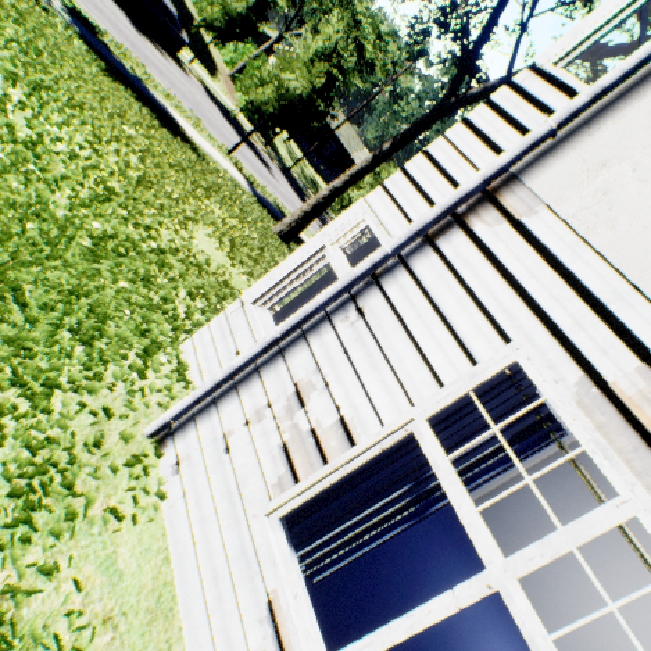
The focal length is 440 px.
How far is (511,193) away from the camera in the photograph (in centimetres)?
289

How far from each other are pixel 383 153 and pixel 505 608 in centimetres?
1378

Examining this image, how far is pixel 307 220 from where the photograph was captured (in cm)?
1667

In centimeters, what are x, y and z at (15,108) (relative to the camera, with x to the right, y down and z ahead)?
(-402, -283, 621)

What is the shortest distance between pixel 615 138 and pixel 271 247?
37.4ft

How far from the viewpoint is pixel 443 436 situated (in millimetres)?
2842

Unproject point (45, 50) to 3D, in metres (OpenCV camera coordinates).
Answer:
(-5.37, -5.31, 9.15)

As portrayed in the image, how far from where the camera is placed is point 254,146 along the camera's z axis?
97.0 ft

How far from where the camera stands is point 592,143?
2.72 meters

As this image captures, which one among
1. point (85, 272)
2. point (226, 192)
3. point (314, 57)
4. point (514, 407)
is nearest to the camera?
point (514, 407)

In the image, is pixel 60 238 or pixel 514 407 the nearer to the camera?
pixel 514 407

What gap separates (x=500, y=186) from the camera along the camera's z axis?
9.71 ft

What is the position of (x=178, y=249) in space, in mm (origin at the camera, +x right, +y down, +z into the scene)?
(-2281, -1195, 7216)

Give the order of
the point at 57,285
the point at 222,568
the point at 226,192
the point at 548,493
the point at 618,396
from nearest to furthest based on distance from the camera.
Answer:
the point at 618,396 → the point at 222,568 → the point at 57,285 → the point at 548,493 → the point at 226,192

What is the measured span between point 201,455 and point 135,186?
18.9ft

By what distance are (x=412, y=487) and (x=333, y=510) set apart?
586 mm

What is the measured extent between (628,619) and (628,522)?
1.96 meters

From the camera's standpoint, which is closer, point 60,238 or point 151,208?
point 60,238

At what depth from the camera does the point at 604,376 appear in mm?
2202

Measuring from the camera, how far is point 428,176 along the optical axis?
13.2 feet

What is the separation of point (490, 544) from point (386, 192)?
3147mm

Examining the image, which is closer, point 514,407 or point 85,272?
point 514,407

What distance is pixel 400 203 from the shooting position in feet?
13.4
